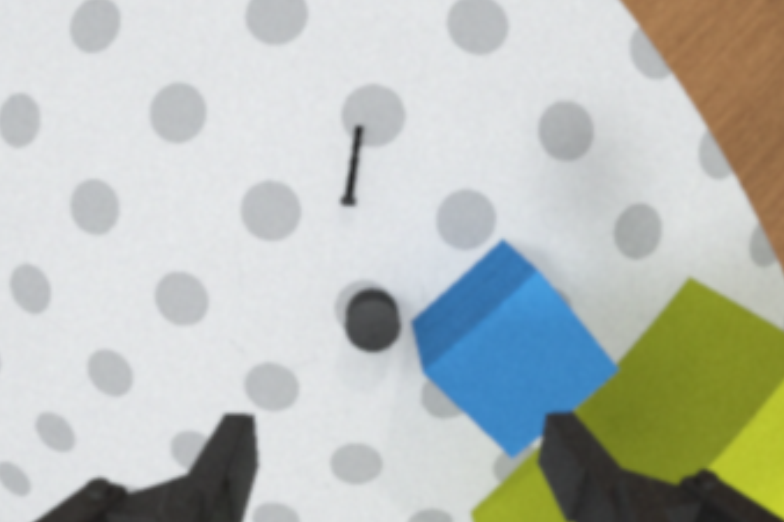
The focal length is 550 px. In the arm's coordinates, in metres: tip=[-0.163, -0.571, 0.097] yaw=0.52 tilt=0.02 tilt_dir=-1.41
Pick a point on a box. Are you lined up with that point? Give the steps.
Box: at (724, 423)
Going straight down, the gripper lands at: (386, 307)
Error right in the image ≈ 0.113 m
Error up in the image ≈ -0.022 m
Image right, in the arm's axes = (cos(yaw), sin(yaw)) = (cos(0.52), sin(0.52)) = (0.868, 0.497)
Image up, in the arm's axes = (-sin(yaw), cos(yaw)) = (-0.497, 0.868)
Move = error right × image right + error up × image up = 0.113 × (0.868, 0.497) + (-0.022) × (-0.497, 0.868) = (0.109, 0.037) m
Goal = tip + move = (-0.163, -0.571) + (0.109, 0.037) = (-0.054, -0.534) m
Distance to move = √(0.109² + 0.037²) = 0.115 m
Lined up (within 0.02 m)? 0.115 ≥ 0.02, so no
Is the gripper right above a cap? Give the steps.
Cap: at (372, 321)
Going straight down, the gripper lands at: (386, 307)
Error right in the image ≈ -0.004 m
Error up in the image ≈ -0.006 m
Image right, in the arm's axes = (cos(yaw), sin(yaw)) = (cos(0.52), sin(0.52)) = (0.868, 0.497)
Image up, in the arm's axes = (-sin(yaw), cos(yaw)) = (-0.497, 0.868)
Move = error right × image right + error up × image up = -0.004 × (0.868, 0.497) + (-0.006) × (-0.497, 0.868) = (0.000, -0.007) m
Goal = tip + move = (-0.163, -0.571) + (0.000, -0.007) = (-0.163, -0.578) m
Distance to move = √(0.000² + (-0.007)²) = 0.007 m
Lined up (within 0.02 m)? 0.007 < 0.02, so yes
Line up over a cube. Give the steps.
Cube: at (509, 349)
Going straight down, the gripper lands at: (386, 307)
Error right in the image ≈ 0.039 m
Error up in the image ≈ -0.003 m
Image right, in the arm's axes = (cos(yaw), sin(yaw)) = (cos(0.52), sin(0.52)) = (0.868, 0.497)
Image up, in the arm's axes = (-sin(yaw), cos(yaw)) = (-0.497, 0.868)
Move = error right × image right + error up × image up = 0.039 × (0.868, 0.497) + (-0.003) × (-0.497, 0.868) = (0.035, 0.017) m
Goal = tip + move = (-0.163, -0.571) + (0.035, 0.017) = (-0.128, -0.554) m
Distance to move = √(0.035² + 0.017²) = 0.039 m
Lined up already (within 0.02 m)? 0.039 ≥ 0.02, so no
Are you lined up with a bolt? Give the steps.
Bolt: at (353, 170)
Going straight down, the gripper lands at: (386, 307)
Error right in the image ≈ -0.012 m
Error up in the image ≈ 0.050 m
Image right, in the arm's axes = (cos(yaw), sin(yaw)) = (cos(0.52), sin(0.52)) = (0.868, 0.497)
Image up, in the arm's axes = (-sin(yaw), cos(yaw)) = (-0.497, 0.868)
Move = error right × image right + error up × image up = -0.012 × (0.868, 0.497) + 0.050 × (-0.497, 0.868) = (-0.035, 0.037) m
Goal = tip + move = (-0.163, -0.571) + (-0.035, 0.037) = (-0.198, -0.534) m
Distance to move = √((-0.035)² + 0.037²) = 0.051 m
Lined up (within 0.02 m)? 0.051 ≥ 0.02, so no
